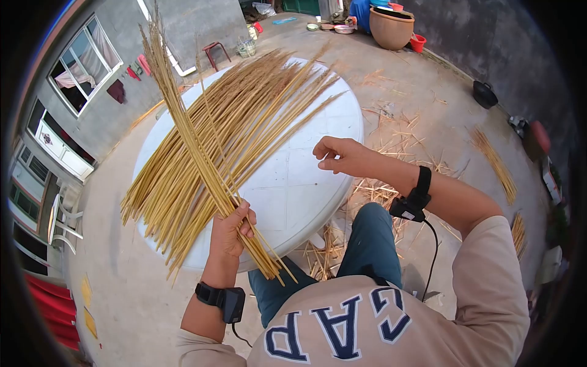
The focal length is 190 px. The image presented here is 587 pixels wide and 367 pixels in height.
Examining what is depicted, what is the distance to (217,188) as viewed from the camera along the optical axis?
0.313 m

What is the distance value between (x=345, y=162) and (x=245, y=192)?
24.6 cm

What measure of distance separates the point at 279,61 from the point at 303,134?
41.0 centimetres

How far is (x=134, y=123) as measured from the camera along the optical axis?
220.6 centimetres

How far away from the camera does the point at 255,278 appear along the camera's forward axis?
0.519 metres

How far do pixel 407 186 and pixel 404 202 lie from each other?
51 mm

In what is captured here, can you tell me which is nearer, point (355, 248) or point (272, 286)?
point (272, 286)

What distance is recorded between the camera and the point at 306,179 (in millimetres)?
417

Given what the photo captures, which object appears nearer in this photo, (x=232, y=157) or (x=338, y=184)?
(x=338, y=184)

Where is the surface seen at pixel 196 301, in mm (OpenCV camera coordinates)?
(-176, 215, 251)

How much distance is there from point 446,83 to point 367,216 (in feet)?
7.585

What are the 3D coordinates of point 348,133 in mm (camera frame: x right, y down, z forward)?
(137, -121, 458)

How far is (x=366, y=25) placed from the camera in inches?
78.86

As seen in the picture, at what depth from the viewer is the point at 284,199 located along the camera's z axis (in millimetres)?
406

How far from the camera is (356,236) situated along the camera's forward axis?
568 millimetres

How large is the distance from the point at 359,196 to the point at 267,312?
0.881 meters

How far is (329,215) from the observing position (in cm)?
40.1

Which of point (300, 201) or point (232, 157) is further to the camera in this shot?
point (232, 157)

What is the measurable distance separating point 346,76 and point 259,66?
1.454 meters

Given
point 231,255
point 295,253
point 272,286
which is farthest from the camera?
point 295,253

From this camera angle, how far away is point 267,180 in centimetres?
43.7

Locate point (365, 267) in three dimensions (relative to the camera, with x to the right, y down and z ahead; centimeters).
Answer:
(19.5, 23.7, 45.5)

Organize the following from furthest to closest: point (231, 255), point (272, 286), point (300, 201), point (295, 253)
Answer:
point (295, 253), point (272, 286), point (300, 201), point (231, 255)
